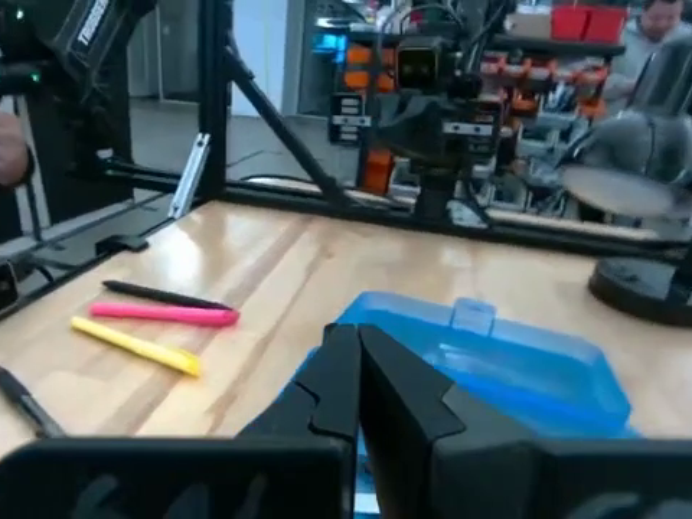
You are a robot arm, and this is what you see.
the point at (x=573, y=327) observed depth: 48.5 centimeters
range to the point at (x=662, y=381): 41.4 centimeters
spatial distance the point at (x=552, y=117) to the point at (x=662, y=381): 173.7 centimeters
